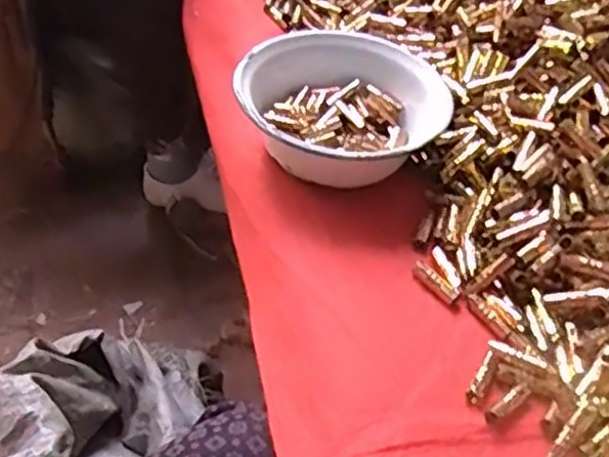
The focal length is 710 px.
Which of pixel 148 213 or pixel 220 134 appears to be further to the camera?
pixel 148 213

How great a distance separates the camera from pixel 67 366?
0.73m

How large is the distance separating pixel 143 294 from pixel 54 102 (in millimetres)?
382

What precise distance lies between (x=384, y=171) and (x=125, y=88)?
0.73 m

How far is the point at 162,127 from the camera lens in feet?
4.06

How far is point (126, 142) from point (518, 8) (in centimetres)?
77.9

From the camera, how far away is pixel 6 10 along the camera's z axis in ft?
3.48

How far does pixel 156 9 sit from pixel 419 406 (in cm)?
85.8

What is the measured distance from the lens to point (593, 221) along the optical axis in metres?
0.52

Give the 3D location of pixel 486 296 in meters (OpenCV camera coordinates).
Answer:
(0.132, 0.049, 0.511)

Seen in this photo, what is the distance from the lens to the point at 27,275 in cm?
110.0

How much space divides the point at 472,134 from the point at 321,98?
140 mm

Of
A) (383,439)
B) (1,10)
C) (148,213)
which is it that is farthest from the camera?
(148,213)

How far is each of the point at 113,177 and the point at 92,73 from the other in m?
0.20

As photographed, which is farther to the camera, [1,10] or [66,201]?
[66,201]

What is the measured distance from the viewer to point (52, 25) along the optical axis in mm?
1099

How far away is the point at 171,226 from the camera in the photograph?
1161mm

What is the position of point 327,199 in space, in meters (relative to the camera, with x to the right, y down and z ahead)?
(0.019, -0.024, 0.583)

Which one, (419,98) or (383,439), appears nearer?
(383,439)

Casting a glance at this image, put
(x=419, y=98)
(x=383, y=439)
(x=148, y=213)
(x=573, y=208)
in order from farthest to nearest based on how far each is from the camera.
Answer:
(x=148, y=213)
(x=419, y=98)
(x=573, y=208)
(x=383, y=439)

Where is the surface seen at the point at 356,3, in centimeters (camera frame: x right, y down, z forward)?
(5.8, -25.1, 78.7)

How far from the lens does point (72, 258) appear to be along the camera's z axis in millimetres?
1133

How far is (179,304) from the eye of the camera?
1075 mm
